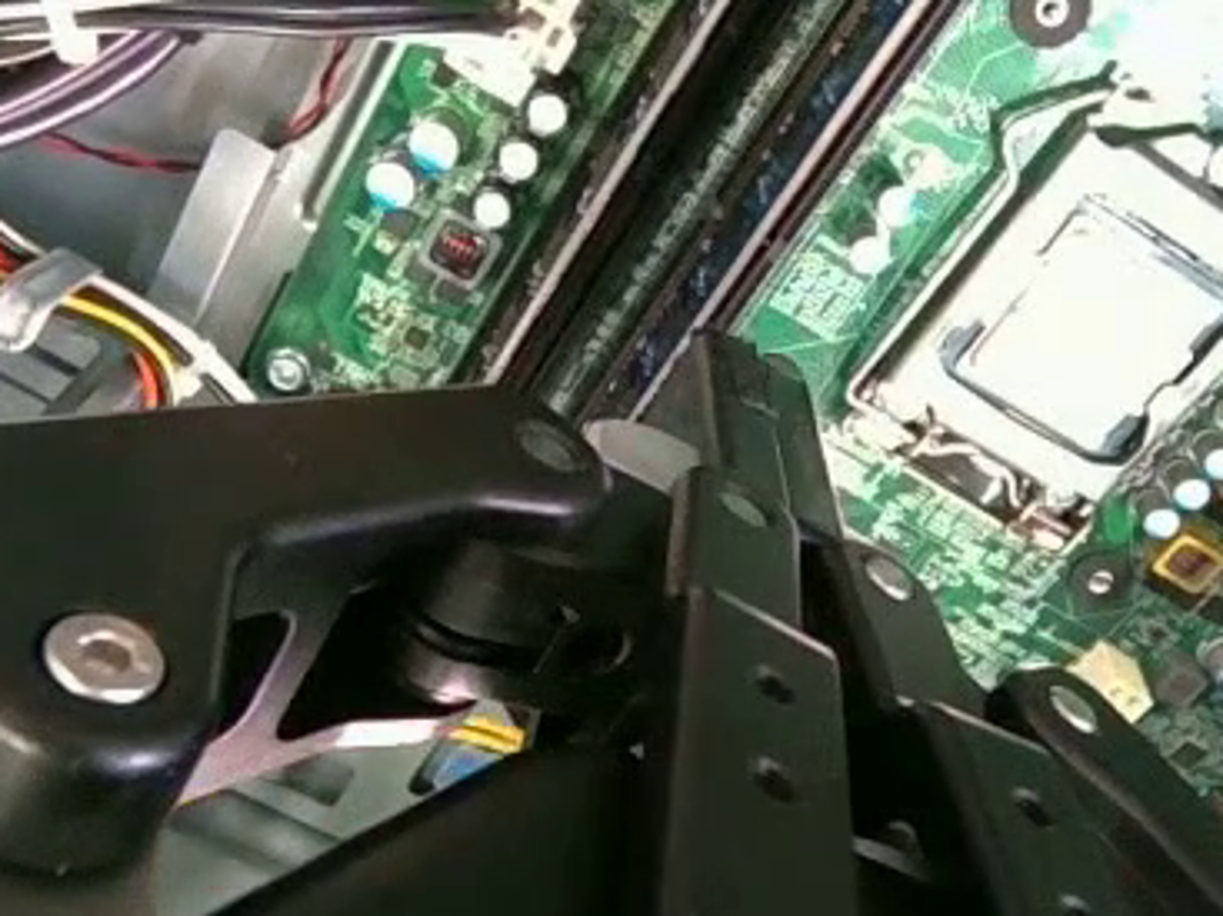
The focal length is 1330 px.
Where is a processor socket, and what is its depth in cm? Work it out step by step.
Position in the image: (1098, 298)
Edge pixels: (924, 469), (1205, 189)
Span in pixels = √((1205 − 924)² + (469 − 189)²) = 397 px
Actual span ≈ 6.5 cm
Depth = focal length × actual span ÷ span in pixels = 1330 × 6.5 ÷ 397 = 21.8 cm
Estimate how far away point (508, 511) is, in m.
0.110
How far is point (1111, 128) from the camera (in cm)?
20.4
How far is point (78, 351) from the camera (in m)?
0.244
